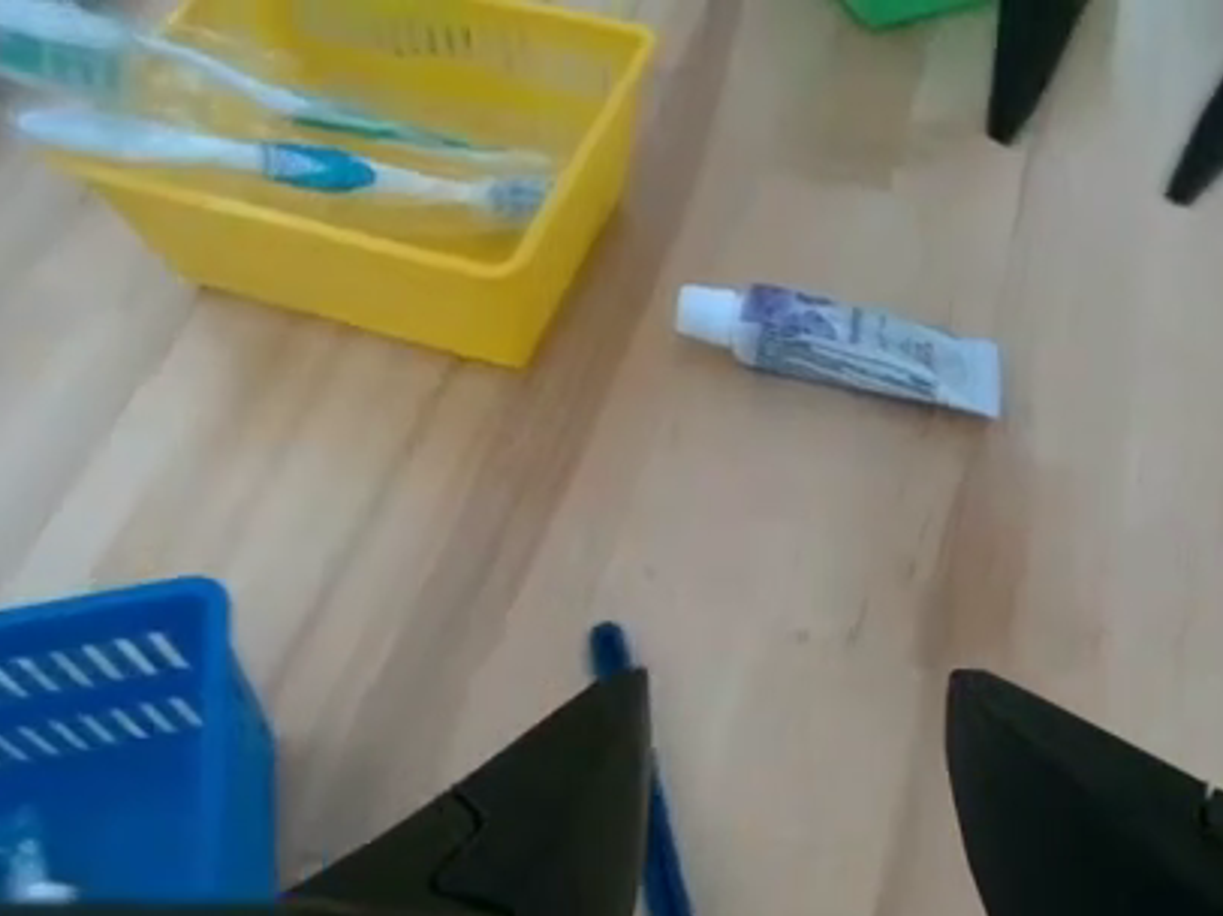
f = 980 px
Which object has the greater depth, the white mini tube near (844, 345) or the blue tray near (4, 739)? white mini tube
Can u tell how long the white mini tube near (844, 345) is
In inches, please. 4.0
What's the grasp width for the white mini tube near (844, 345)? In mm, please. 25
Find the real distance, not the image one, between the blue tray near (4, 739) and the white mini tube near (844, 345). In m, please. 0.240
